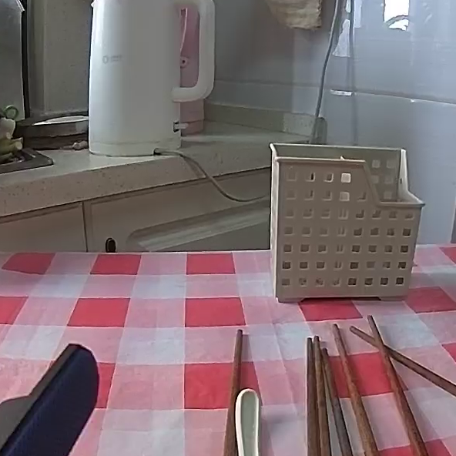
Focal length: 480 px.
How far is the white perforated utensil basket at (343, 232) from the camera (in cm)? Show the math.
Real size ≈ 14.7 cm
Edges: (270, 223), (420, 223)
Size in the image = 420 − 270 = 150 px
Distance from the camera = focal length × real size ÷ size in the image = 480 × 14.7 ÷ 150 = 47.0 cm
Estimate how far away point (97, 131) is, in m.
0.668
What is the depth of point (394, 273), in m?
0.476
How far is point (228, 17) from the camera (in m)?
1.018
